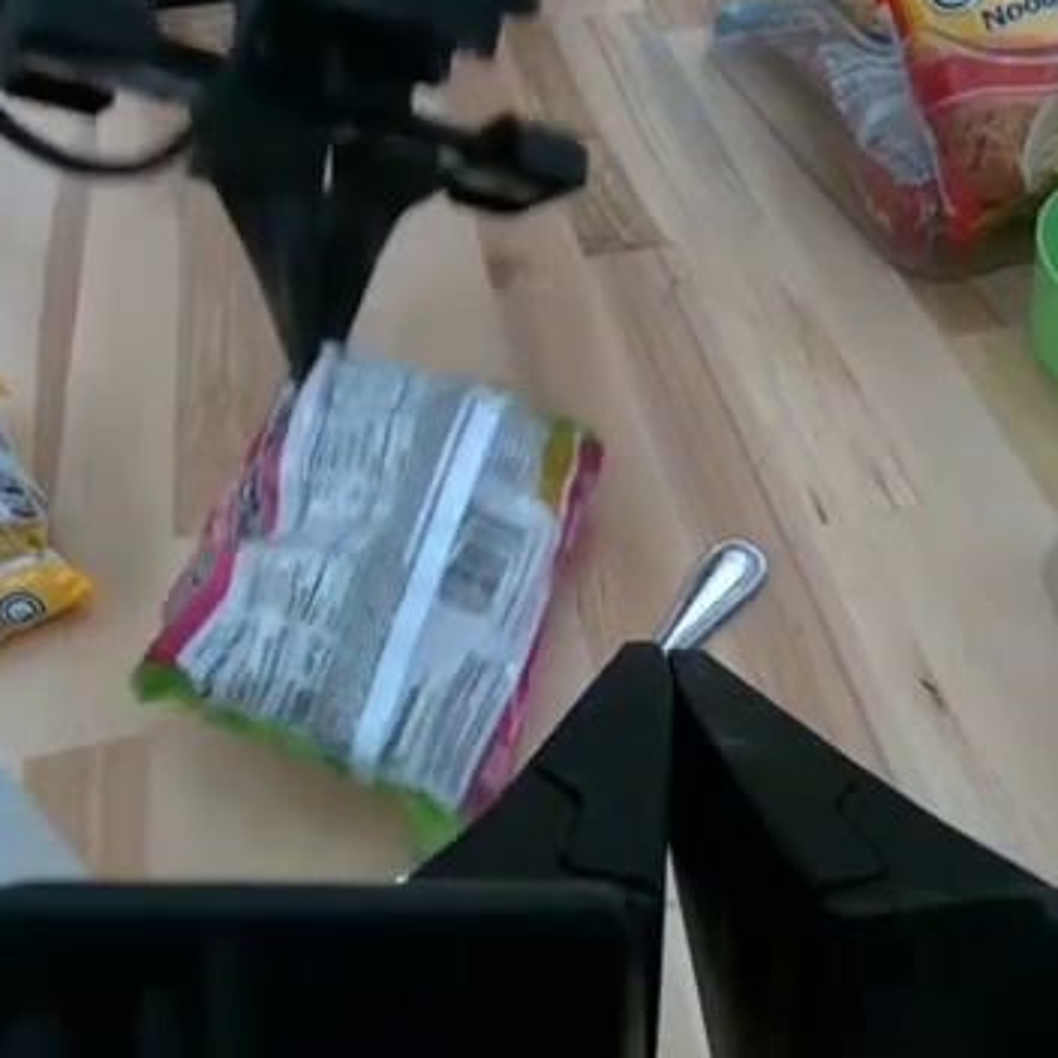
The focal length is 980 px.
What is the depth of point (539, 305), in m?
0.42
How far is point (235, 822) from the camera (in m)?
0.28
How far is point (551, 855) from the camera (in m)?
0.06
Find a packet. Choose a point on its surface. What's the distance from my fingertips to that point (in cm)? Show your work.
Where the fingertips would meet: pixel (676, 693), depth ≈ 10.9 cm
Packet: pixel (413, 662), depth ≈ 27.8 cm
Ahead = object depth - fingertip depth = 27.8 - 10.9 = 16.9 cm
Right of the fingertips ≈ -5.8 cm
Down from the fingertips ≈ 2.0 cm
Total distance = √(ahead² + right² + down²) = √(16.9² + (-5.8)² + 2.0²) = 18.0 cm
